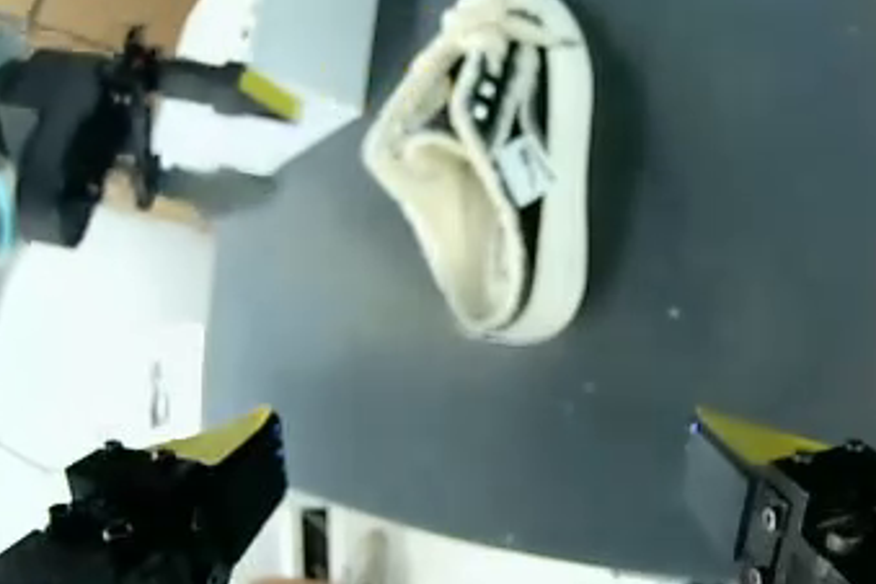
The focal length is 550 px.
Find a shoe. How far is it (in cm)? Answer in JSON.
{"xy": [487, 148], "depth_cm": 29.1}
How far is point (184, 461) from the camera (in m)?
0.078
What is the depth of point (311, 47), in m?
0.511
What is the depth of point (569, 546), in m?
0.288
